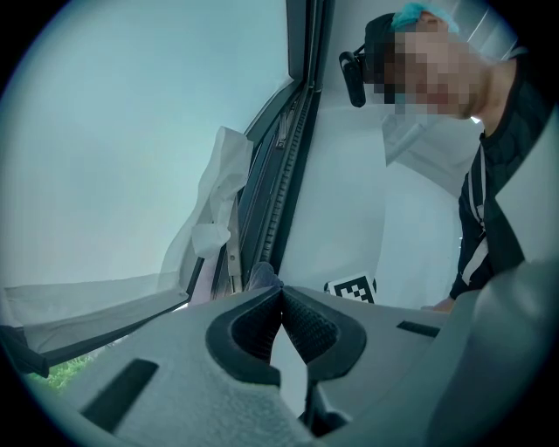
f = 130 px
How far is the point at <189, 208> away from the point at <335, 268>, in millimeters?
355 millimeters
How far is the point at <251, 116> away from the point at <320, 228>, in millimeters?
351 millimeters
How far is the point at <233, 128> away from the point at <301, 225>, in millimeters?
288 millimeters
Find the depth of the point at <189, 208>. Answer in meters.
0.226 meters
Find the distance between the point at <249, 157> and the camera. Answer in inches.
11.0 inches
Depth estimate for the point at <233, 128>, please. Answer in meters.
0.260 meters
